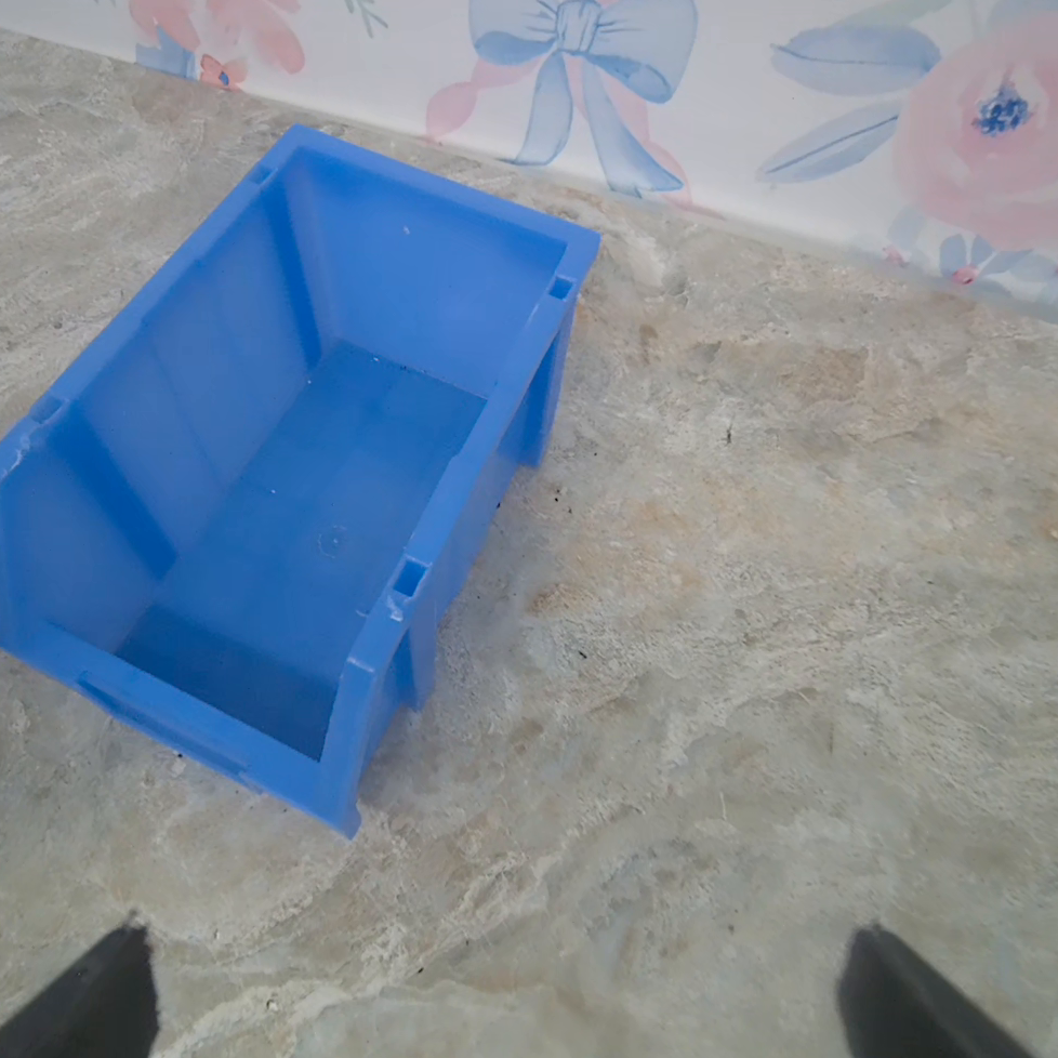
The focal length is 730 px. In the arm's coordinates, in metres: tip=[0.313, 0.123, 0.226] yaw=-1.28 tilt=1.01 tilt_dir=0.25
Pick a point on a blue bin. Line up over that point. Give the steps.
Blue bin: at (102, 534)
Where the gripper would land: (486, 1004)
Offset right in the image ≈ -0.164 m
Offset up in the image ≈ 0.153 m
Image right, in the arm's axes = (cos(yaw), sin(yaw)) = (cos(-1.28), sin(-1.28)) = (0.287, -0.958)
Image up, in the arm's axes = (-sin(yaw), cos(yaw)) = (0.958, 0.287)
Move = offset right × image right + offset up × image up = -0.164 × (0.287, -0.958) + 0.153 × (0.958, 0.287) = (0.100, 0.201) m
New position = tip + move = (0.313, 0.123) + (0.100, 0.201) = (0.413, 0.324) m
Distance to move = √(0.100² + 0.201²) = 0.225 m
Lined up before the move (within 0.02 m)? 0.225 ≥ 0.02, so no
